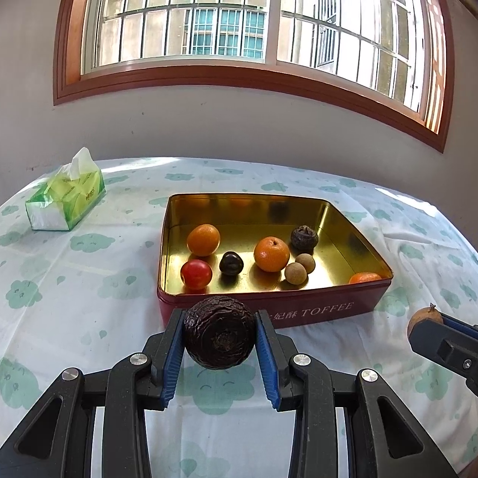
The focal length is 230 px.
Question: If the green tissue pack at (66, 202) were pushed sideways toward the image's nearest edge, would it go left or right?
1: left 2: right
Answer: 1: left

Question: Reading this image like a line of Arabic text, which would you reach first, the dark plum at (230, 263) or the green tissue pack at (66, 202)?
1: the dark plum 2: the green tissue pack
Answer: 1: the dark plum

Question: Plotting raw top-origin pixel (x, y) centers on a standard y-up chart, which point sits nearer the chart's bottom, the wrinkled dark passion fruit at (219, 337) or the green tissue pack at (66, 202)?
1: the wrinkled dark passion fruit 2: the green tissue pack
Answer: 2: the green tissue pack

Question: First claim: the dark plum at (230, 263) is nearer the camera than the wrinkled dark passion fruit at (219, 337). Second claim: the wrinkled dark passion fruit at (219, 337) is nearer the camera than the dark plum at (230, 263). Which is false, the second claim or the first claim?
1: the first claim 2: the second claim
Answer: 1: the first claim

